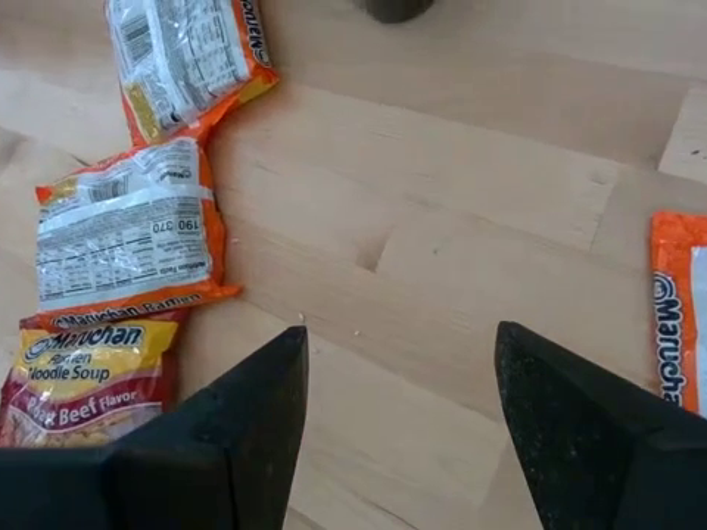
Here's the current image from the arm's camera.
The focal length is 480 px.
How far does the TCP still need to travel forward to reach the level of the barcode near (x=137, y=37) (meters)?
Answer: 0.251
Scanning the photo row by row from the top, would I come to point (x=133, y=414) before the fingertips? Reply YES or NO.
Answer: NO
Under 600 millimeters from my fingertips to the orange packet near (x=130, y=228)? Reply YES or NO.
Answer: YES
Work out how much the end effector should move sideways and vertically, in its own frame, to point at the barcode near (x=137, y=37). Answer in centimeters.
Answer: 15.8 left / 8.4 up
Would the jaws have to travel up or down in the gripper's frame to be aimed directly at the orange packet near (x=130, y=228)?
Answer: down
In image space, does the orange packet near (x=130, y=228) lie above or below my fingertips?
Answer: above
